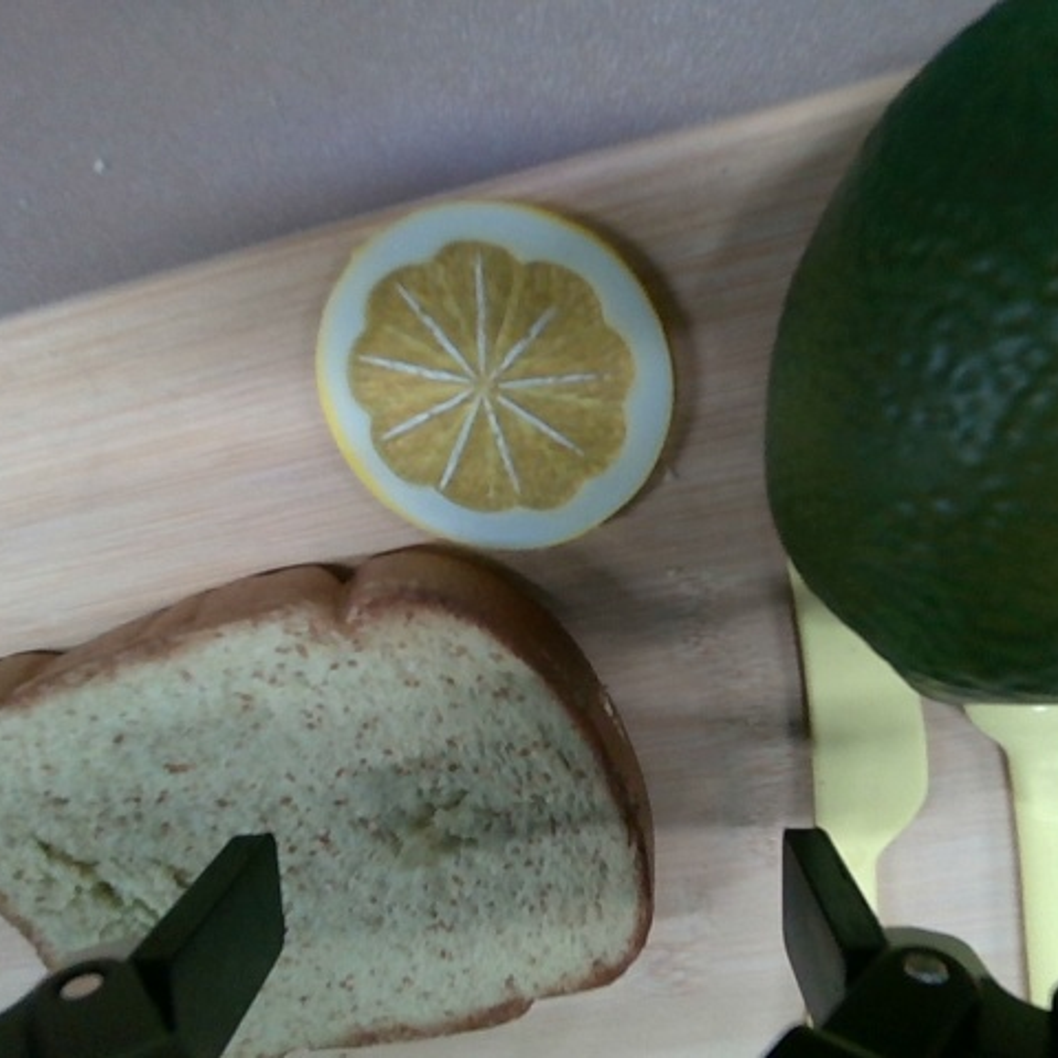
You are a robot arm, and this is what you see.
(1) width of the lemon slice? [m] Answer in JSON.
Solution: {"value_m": 0.058}
